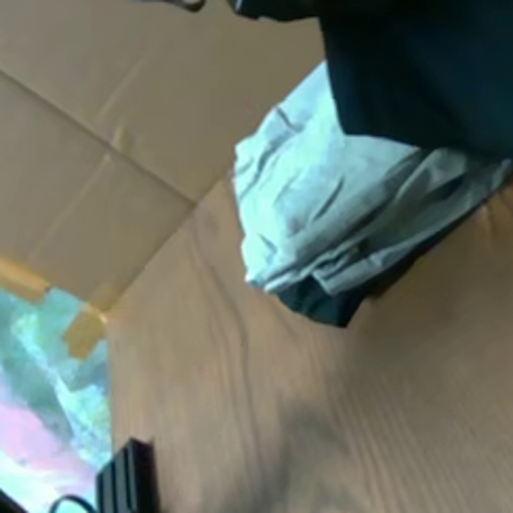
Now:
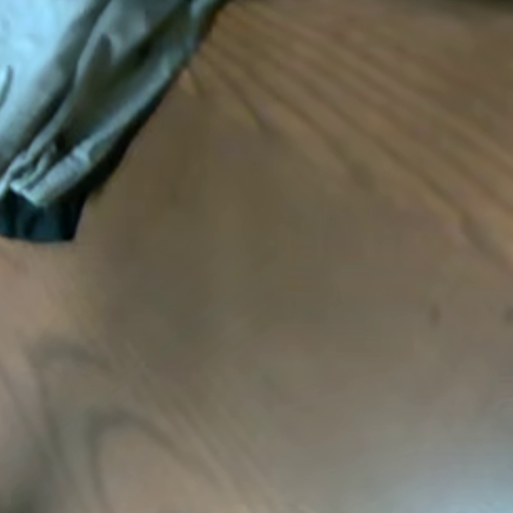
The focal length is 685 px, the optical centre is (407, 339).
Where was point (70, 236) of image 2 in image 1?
[344, 324]
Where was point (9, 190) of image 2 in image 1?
[310, 276]
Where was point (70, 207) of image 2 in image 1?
[352, 300]
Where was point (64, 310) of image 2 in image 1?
[321, 386]
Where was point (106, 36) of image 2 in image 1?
[428, 170]
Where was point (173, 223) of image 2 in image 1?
[439, 340]
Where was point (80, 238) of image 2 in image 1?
[352, 327]
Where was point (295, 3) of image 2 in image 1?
out of view
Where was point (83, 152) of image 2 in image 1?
[378, 258]
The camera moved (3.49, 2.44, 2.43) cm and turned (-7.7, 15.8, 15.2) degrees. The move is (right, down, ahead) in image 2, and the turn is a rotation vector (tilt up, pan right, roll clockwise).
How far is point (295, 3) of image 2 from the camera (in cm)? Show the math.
In image 1: out of view, so can't triangulate
Depth by eye ≈ 42.6 cm
